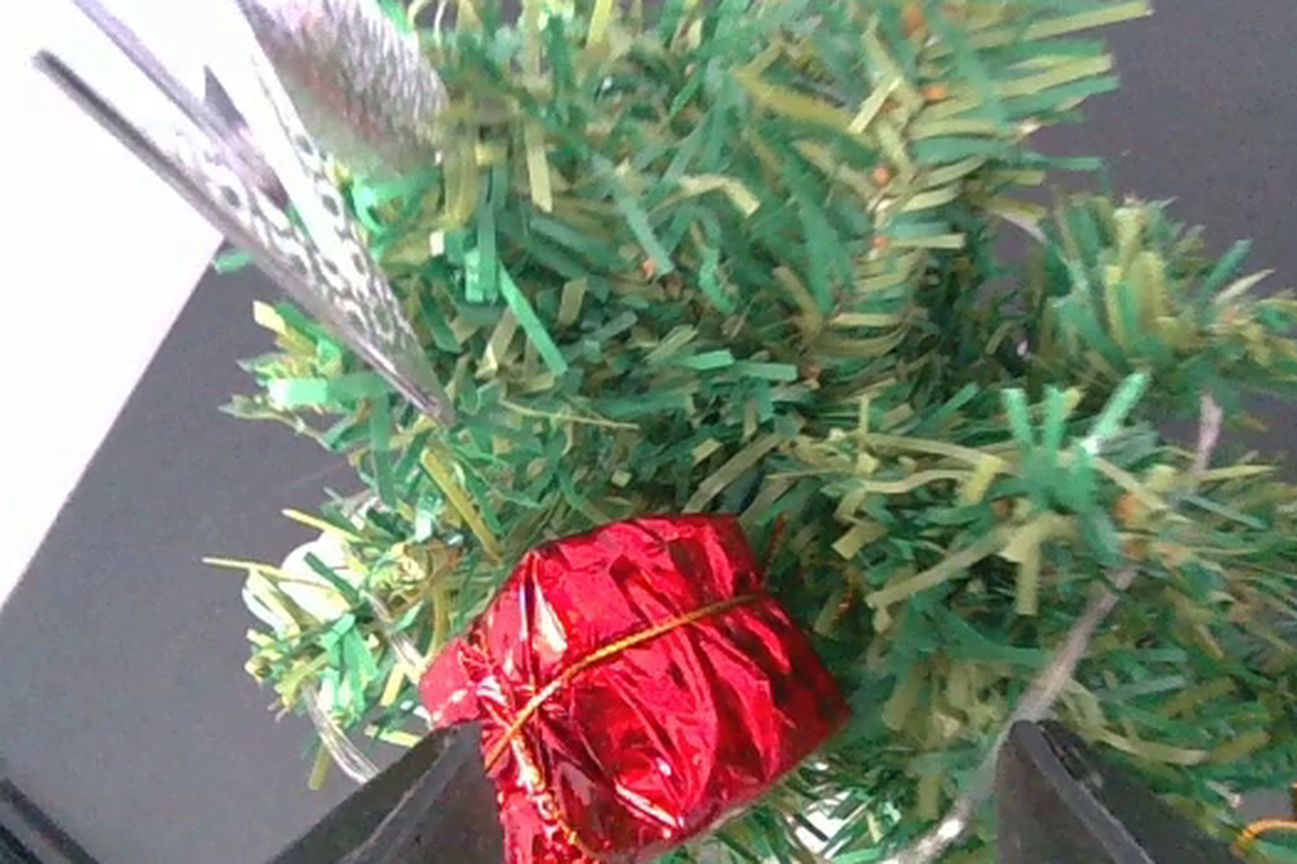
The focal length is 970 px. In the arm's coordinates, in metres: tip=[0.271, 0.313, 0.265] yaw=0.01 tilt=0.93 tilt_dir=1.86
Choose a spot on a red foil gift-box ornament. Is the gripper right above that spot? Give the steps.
Red foil gift-box ornament: pixel (644, 691)
Going straight down, the gripper lands at: (782, 782)
Gap right in the picture ≈ -0.011 m
Gap up in the picture ≈ 0.008 m
Picture right, in the arm's axes = (cos(yaw), sin(yaw)) = (cos(0.01), sin(0.01)) = (1.000, 0.010)
Picture up, in the arm's axes = (-sin(yaw), cos(yaw)) = (-0.010, 1.000)
Move = gap right · picture right + gap up · picture up = -0.011 · (1.000, 0.010) + 0.008 · (-0.010, 1.000) = (-0.011, 0.008) m
Goal = tip + move = (0.271, 0.313) + (-0.011, 0.008) = (0.260, 0.321) m
Distance to move = √((-0.011)² + 0.008²) = 0.014 m
Lined up (within 0.02 m)? 0.014 < 0.02, so yes
